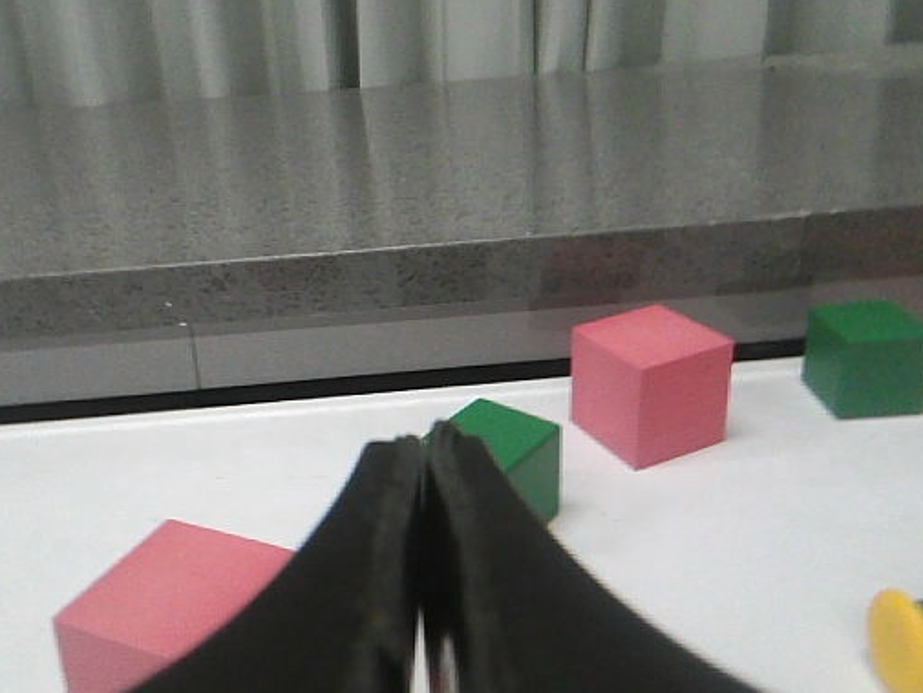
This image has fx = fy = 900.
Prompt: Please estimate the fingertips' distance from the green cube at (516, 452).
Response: The green cube at (516, 452) is 286 mm away.

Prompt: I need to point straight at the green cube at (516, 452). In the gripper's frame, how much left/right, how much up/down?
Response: Move 46 mm right and 133 mm down.

